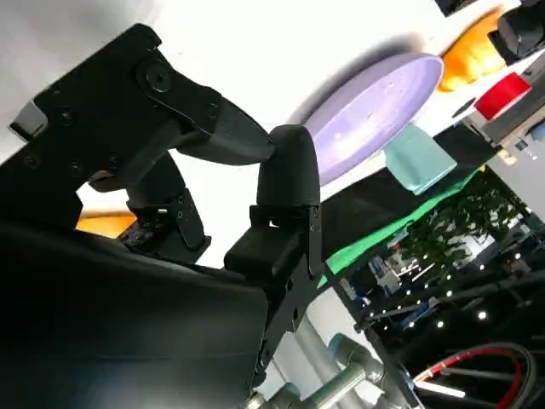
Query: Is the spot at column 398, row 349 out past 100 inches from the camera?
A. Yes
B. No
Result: A
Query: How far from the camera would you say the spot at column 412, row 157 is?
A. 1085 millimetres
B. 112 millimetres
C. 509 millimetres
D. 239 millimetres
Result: C
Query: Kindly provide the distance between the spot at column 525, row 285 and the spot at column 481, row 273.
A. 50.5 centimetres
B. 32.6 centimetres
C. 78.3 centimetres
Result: A
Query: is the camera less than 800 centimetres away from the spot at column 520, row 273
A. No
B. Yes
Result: B
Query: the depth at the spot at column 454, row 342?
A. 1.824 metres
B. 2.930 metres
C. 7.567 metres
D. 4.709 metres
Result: D
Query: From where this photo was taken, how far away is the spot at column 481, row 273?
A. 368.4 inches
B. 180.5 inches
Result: B
